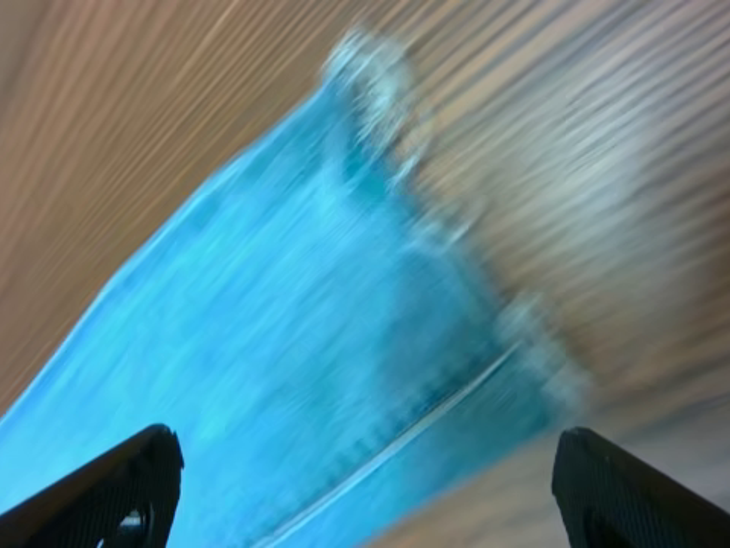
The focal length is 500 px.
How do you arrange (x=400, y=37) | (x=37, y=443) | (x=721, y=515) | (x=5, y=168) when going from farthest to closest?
(x=37, y=443)
(x=5, y=168)
(x=400, y=37)
(x=721, y=515)

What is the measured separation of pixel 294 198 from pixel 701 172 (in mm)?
118

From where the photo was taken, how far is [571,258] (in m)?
0.129

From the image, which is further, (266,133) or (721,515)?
(266,133)

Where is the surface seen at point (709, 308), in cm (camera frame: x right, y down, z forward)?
(8.1, 0.8, 11.5)

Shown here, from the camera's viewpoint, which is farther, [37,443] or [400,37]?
[37,443]

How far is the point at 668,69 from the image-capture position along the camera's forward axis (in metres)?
0.111

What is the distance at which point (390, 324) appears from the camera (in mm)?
160

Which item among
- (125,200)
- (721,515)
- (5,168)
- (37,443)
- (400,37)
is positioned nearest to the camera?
(721,515)

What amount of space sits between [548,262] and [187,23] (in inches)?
6.14

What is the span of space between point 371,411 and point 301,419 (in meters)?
0.032

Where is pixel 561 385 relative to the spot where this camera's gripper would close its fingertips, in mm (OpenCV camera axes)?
(54, -4, 41)

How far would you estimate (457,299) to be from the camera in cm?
14.7

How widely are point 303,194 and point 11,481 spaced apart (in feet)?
1.063

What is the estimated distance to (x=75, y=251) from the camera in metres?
0.249

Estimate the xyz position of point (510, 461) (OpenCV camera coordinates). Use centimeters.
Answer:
(4.3, 5.6, 14.7)

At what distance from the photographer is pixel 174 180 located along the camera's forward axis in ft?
0.663

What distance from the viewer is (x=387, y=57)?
0.146 m

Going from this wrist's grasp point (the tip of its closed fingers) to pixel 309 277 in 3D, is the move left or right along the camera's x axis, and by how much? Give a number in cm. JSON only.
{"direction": "left", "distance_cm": 2.0}

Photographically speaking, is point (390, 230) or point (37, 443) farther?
point (37, 443)

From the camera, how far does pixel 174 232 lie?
0.681ft

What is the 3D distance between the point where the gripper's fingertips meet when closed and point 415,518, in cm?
8.9

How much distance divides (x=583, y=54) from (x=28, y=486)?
392mm

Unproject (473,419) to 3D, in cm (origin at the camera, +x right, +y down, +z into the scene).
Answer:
(3.3, 4.4, 15.1)

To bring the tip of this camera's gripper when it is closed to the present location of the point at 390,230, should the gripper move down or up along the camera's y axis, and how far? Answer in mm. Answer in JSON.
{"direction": "up", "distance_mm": 48}

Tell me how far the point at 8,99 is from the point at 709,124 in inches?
12.14

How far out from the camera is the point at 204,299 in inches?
8.04
